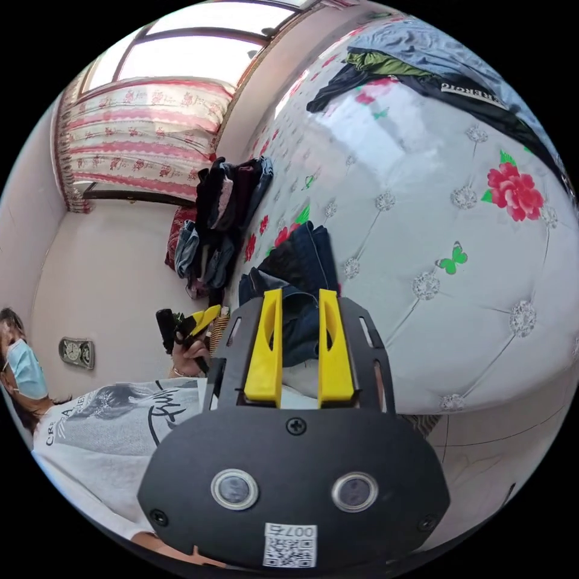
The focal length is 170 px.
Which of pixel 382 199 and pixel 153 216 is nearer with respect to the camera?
pixel 382 199

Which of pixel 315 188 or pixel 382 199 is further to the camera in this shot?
pixel 315 188

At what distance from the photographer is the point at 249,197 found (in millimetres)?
653

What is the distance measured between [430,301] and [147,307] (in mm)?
1828

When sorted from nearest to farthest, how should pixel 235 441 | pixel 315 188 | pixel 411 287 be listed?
pixel 235 441, pixel 411 287, pixel 315 188

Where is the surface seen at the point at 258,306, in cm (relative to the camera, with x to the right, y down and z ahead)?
(-2.0, 0.7, 10.0)

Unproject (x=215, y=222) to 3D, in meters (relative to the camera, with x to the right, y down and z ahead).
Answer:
(-0.348, -0.328, 0.689)

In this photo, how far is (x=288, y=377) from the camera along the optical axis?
0.33m

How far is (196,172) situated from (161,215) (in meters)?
0.76

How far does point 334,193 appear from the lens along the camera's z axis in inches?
10.59

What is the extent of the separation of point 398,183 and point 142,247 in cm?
207.6

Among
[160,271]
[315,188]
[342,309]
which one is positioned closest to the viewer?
[342,309]

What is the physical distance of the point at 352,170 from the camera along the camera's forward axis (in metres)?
0.23

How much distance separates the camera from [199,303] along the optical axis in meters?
1.49

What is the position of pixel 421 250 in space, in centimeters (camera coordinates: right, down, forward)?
(13.9, -4.7, 14.6)

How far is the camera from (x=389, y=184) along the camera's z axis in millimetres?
177

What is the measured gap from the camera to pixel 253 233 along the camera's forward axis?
0.66 meters

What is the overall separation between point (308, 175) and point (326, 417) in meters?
0.45

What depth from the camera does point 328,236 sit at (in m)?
0.27

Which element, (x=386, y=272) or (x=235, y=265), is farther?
(x=235, y=265)

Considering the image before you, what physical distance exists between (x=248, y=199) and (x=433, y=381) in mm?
803

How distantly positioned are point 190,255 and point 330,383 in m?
0.89

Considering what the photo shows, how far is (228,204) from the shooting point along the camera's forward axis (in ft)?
2.09
